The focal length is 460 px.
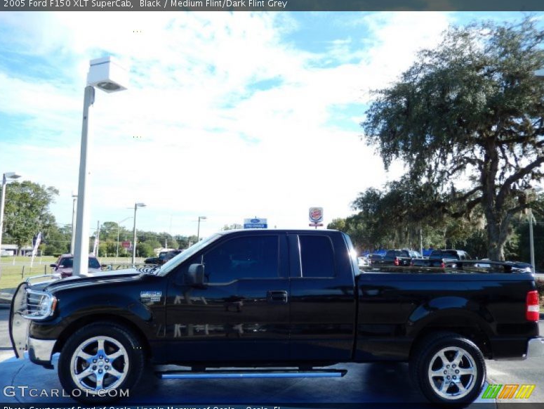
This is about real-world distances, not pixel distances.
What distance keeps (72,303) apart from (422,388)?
12.4ft

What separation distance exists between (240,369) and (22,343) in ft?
8.04

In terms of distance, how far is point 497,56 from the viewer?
16.9m

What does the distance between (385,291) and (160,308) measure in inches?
94.7

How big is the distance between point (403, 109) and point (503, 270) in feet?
45.3

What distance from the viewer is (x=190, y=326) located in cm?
488

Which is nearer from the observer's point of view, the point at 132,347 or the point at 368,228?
the point at 132,347

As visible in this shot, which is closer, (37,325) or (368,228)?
(37,325)

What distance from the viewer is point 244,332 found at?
16.1 feet

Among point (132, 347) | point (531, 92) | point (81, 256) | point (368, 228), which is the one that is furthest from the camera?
point (368, 228)

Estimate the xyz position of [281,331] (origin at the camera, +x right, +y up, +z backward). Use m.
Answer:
(0.10, -1.35, -4.93)

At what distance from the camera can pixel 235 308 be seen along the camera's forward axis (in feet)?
16.1

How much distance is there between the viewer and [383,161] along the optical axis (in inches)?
785

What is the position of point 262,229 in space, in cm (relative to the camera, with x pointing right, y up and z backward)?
(-11, -29, -536)

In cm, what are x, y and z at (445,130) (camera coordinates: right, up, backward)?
(640, 273, -1714)

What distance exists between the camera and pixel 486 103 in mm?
16394

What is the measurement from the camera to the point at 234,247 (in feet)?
17.1

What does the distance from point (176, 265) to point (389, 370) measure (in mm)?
3452

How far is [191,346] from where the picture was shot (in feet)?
16.0

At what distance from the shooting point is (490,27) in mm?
17719

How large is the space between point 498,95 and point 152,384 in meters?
15.6

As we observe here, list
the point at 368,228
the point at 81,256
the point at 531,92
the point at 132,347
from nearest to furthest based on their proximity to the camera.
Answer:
the point at 132,347, the point at 81,256, the point at 531,92, the point at 368,228

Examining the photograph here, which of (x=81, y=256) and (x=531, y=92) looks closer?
(x=81, y=256)
